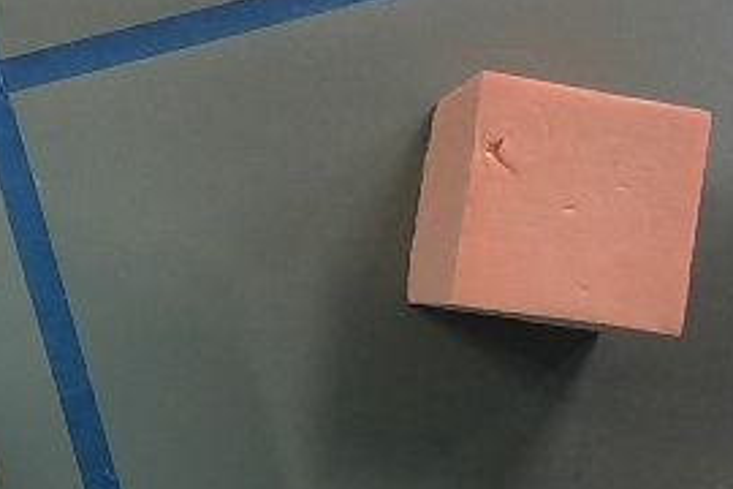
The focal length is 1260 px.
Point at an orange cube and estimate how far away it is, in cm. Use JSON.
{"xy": [563, 188], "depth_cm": 32.7}
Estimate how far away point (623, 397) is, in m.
0.388
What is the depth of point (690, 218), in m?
0.331
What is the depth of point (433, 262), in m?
0.349
